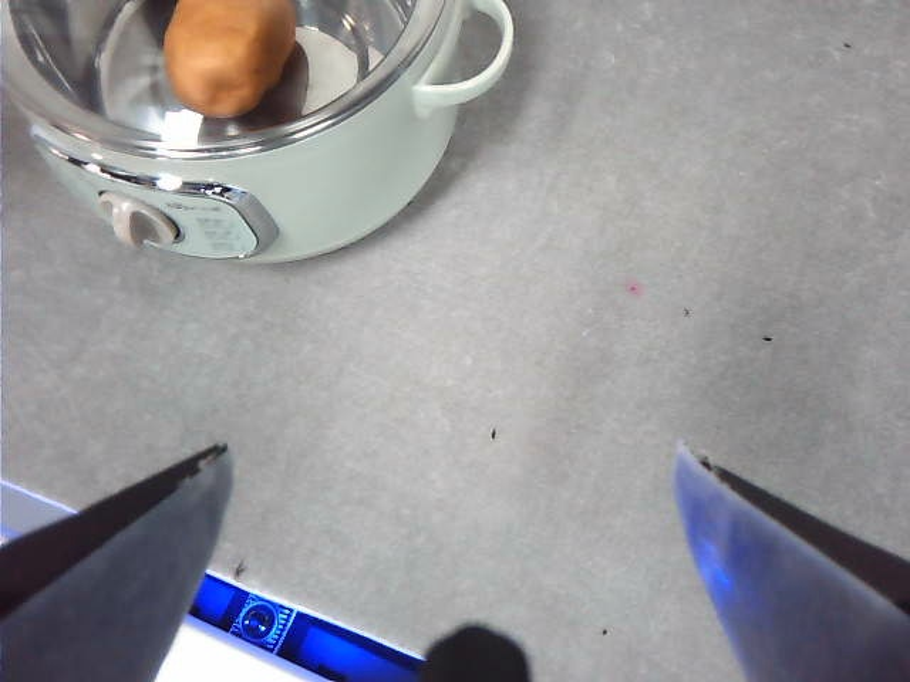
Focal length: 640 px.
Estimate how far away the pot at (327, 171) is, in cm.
33.1
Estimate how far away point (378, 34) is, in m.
0.413
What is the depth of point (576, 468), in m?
0.390
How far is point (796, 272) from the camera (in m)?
0.429
